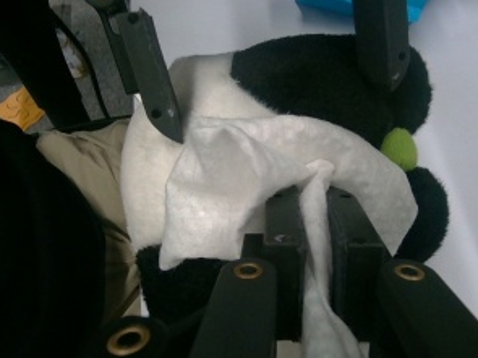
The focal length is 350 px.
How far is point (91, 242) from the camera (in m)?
0.334
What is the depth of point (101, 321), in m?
0.324
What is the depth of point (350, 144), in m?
0.102
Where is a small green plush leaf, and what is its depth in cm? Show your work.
Pixel: (399, 149)
Endpoints: (387, 135), (416, 160)
Size in the image = √((416 - 387)² + (160 - 135)²) = 38 px
Real size ≈ 1.3 cm
Distance = focal length · real size / size in the image = 350 · 1.3 / 38 = 12.0 cm
